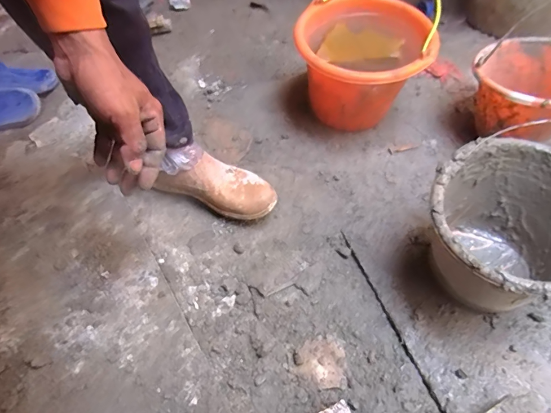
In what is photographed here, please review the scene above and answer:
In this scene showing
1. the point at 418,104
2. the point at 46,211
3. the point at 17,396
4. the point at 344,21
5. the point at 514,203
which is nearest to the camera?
the point at 17,396

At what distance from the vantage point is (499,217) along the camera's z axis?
24.67 inches

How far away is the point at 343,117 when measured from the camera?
80.5 cm

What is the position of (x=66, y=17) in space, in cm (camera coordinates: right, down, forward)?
(-17.9, -16.2, 31.5)

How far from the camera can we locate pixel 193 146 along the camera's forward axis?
64.3cm

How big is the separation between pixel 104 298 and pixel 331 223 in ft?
1.383

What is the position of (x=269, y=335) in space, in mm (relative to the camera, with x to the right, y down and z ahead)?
(-10, 204, 576)

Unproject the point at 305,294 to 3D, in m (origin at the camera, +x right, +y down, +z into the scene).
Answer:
(0.051, 0.149, 0.615)

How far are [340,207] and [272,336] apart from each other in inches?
11.68

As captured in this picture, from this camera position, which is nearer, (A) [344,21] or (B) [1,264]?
(B) [1,264]

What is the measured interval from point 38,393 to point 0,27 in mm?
1123

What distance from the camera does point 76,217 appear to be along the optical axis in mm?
662

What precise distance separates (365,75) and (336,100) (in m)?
0.099

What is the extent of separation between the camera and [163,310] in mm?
577

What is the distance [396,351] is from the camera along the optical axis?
551 mm

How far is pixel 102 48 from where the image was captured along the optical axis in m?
0.327

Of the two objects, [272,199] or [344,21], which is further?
[344,21]

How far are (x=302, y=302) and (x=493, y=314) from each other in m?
0.294

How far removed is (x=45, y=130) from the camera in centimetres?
83.0

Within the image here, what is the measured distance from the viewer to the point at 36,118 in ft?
2.813

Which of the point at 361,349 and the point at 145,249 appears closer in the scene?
the point at 361,349

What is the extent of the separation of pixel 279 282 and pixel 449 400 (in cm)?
29.7

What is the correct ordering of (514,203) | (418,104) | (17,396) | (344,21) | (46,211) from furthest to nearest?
(418,104) > (344,21) > (46,211) > (514,203) > (17,396)
